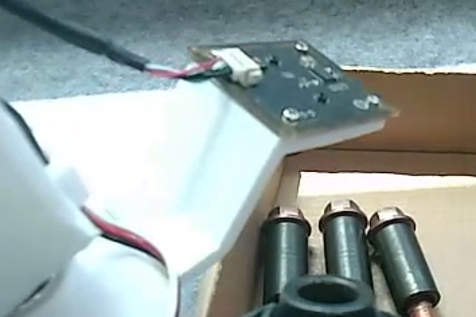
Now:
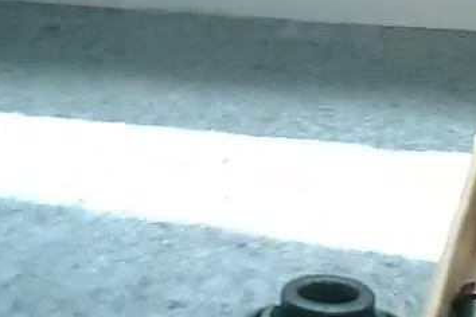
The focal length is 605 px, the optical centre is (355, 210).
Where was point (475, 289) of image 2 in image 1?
[280, 213]
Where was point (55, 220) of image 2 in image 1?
out of view
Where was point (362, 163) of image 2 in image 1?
[169, 107]
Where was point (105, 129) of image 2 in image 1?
out of view
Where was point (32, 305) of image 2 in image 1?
out of view
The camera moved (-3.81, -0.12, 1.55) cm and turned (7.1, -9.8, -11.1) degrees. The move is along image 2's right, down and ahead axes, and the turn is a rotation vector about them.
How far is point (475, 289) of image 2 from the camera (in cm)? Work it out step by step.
Same point in image 1: (280, 213)
Lens distortion: small
With the camera's turn undone = (280, 213) rotated by (-7.1, 9.8, 11.1) degrees = (377, 283)
Parallax in x = 377 − 475 = -98 px
Pixels from centre = 377 − 355 = 22 px
Depth = (focal length × move right − pixels from centre × move ahead) / parallax = (605 × (-3.81) − 22 × 1.55) / (-98) = (-2305.05 − 34.1) / (-98) = -2339.15 / (-98) = 23.9 cm
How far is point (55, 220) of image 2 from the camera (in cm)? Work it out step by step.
Same point in image 1: out of view, so can't triangulate
Depth ≈ 29.2 cm
